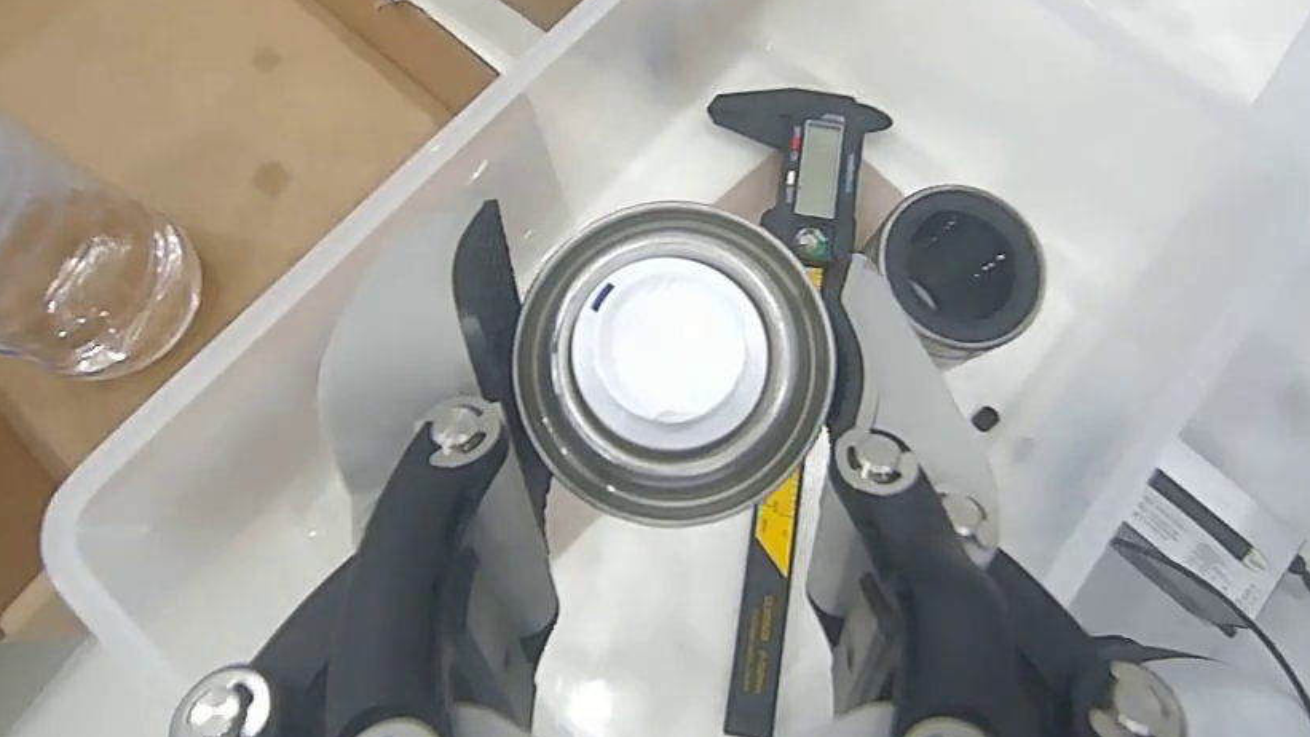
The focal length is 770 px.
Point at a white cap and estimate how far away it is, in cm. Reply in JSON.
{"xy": [667, 343], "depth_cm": 10.9}
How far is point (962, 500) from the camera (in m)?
0.092
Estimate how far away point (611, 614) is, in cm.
25.8
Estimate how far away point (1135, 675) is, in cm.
7.3
